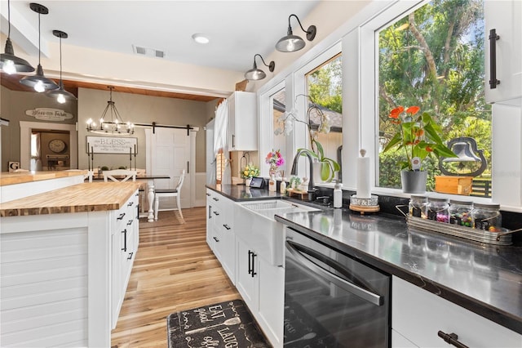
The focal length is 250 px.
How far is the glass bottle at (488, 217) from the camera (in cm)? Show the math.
Opposite edges: (472, 216), (501, 216)
True size ≈ 11.4 cm
Size in pixels = 501 − 472 = 29 px
Distance = focal length × true size ÷ size in pixels = 250 × 11.4 ÷ 29 = 98.3 cm
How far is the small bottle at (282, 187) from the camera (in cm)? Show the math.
Opposite edges: (283, 176), (283, 194)
True size ≈ 18.5 cm
Size in pixels = 194 − 176 = 18 px
Distance = focal length × true size ÷ size in pixels = 250 × 18.5 ÷ 18 = 256.9 cm
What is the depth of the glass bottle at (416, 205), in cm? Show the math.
Opposite edges: (418, 194), (418, 217)
True size ≈ 11.2 cm
Size in pixels = 217 − 194 = 23 px
Distance = focal length × true size ÷ size in pixels = 250 × 11.2 ÷ 23 = 121.7 cm
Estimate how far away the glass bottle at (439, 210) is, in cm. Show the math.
Opposite edges: (437, 198), (437, 221)
True size ≈ 10.7 cm
Size in pixels = 221 − 198 = 23 px
Distance = focal length × true size ÷ size in pixels = 250 × 10.7 ÷ 23 = 116.3 cm
